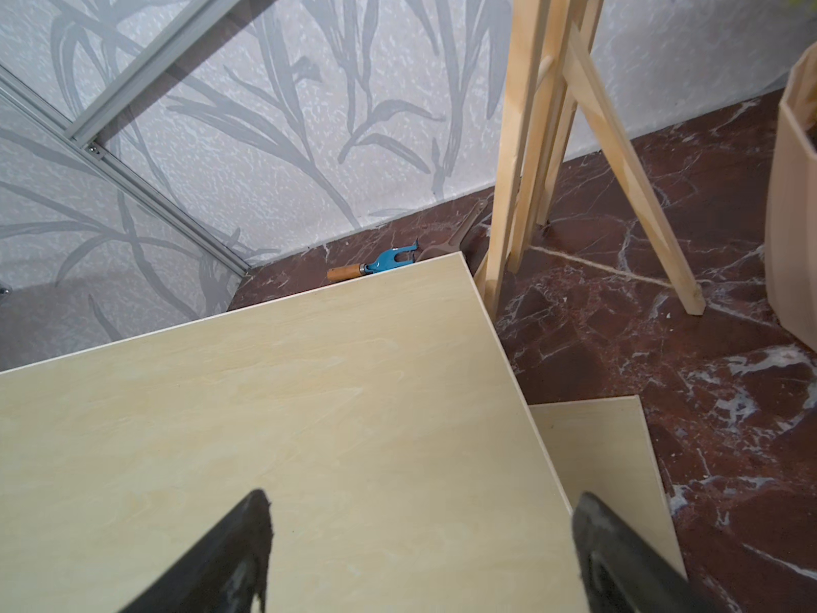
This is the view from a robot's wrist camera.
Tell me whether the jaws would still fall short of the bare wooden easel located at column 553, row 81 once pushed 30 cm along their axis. no
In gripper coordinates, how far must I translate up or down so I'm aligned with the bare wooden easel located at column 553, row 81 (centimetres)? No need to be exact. Move the gripper 11 cm up.
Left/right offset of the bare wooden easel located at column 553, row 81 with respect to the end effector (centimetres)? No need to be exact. Looks like 8 cm right.
